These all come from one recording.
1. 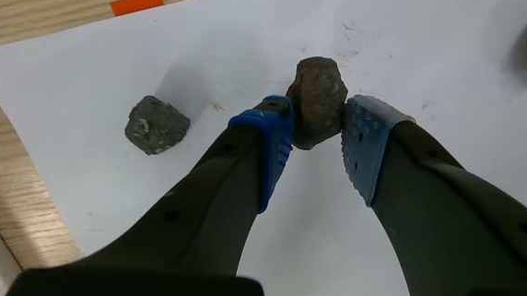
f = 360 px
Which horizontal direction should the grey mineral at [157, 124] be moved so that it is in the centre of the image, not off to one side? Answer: right
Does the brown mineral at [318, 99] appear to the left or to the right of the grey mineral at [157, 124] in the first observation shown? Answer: right
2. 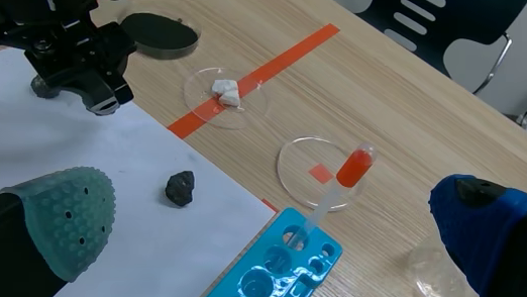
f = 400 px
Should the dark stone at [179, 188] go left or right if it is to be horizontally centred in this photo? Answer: right
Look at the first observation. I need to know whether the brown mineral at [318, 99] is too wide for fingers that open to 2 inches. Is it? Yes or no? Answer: no
